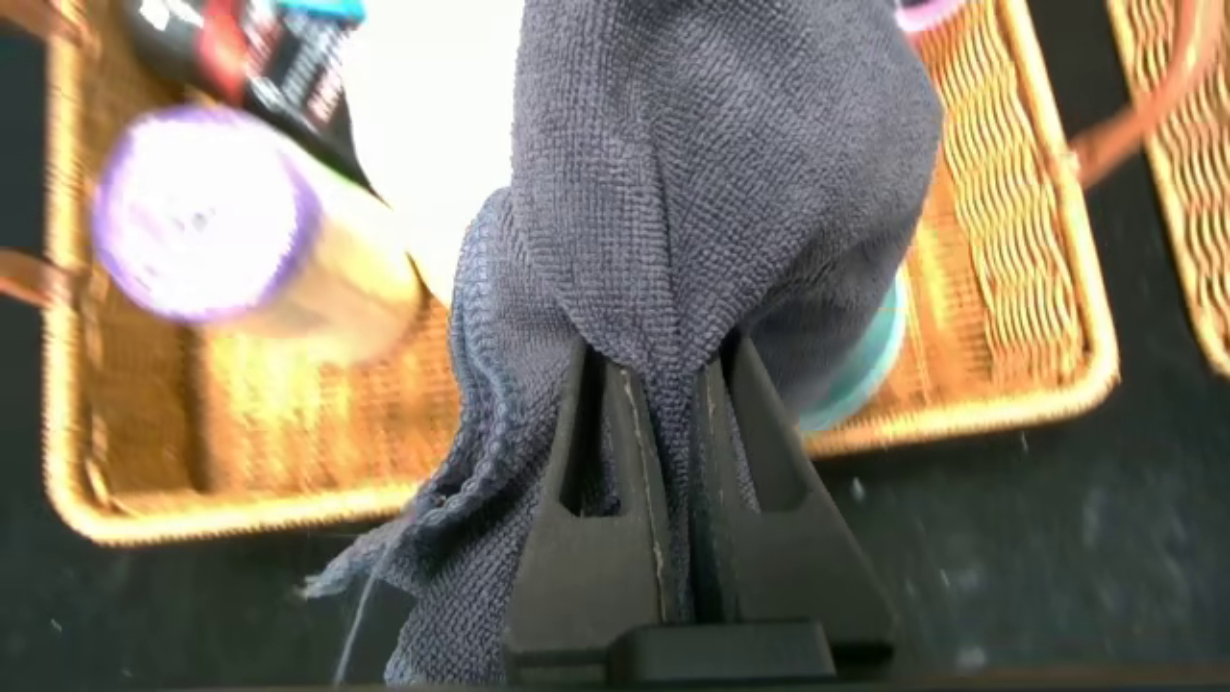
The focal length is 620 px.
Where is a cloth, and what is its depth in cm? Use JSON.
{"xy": [702, 214], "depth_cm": 10.2}
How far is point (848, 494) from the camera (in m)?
0.293
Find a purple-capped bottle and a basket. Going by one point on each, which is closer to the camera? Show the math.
Purple-capped bottle: pixel (245, 243), depth ≈ 17.6 cm
Basket: pixel (216, 441), depth ≈ 28.0 cm
Compare the depths: 17.6 < 28.0
Answer: purple-capped bottle
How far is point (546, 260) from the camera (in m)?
0.104
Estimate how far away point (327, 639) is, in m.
0.271
